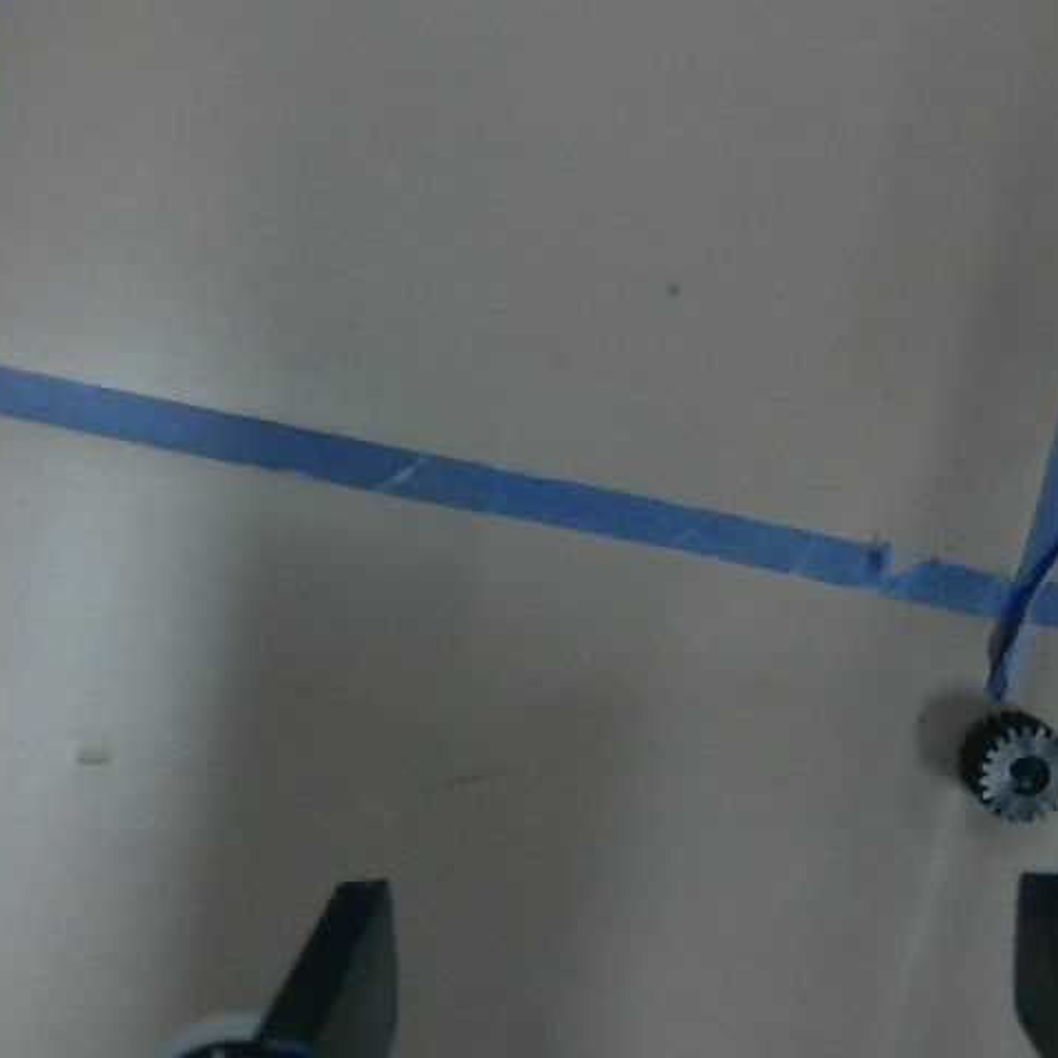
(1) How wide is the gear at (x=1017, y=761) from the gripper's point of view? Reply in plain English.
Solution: Side to side, the width of the gear at (x=1017, y=761) is about 2.3 centimetres.
